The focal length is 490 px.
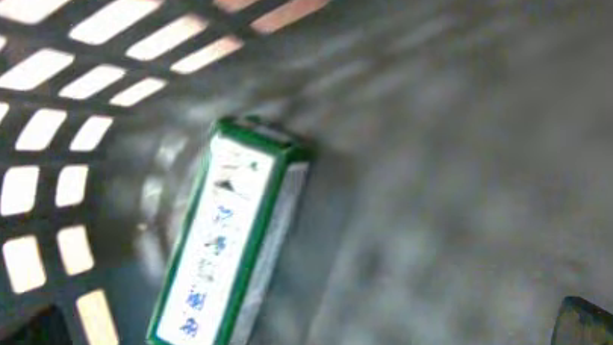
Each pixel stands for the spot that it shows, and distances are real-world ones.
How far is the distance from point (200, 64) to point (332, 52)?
1.94 inches

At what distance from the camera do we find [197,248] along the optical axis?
189 millimetres

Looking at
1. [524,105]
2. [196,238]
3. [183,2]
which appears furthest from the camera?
[196,238]

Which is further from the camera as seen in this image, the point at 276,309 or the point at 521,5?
the point at 276,309

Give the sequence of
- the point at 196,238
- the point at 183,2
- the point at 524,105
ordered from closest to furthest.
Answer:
1. the point at 183,2
2. the point at 524,105
3. the point at 196,238

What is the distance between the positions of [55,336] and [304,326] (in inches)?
4.79

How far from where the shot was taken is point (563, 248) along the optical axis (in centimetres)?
16.3

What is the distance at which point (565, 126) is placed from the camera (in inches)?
6.31

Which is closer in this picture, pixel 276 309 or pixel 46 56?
pixel 46 56

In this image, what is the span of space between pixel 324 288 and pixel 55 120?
0.121 meters

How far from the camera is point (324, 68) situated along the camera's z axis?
18.6 cm

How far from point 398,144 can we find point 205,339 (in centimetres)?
10.4

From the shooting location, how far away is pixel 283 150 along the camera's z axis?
177mm

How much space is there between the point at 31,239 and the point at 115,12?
0.110m

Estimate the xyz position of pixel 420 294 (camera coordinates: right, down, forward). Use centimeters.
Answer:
(4.2, 4.5, 18.1)

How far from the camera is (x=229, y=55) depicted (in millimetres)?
181

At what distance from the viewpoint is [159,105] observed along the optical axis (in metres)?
0.208

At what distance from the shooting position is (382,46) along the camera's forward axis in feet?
0.582

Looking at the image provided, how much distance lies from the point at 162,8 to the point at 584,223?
0.149 metres

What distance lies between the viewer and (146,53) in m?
0.163

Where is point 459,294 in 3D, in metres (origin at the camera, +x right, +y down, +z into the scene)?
(0.055, 0.043, 0.176)

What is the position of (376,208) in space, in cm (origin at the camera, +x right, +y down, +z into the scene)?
(2.6, 1.3, 18.6)
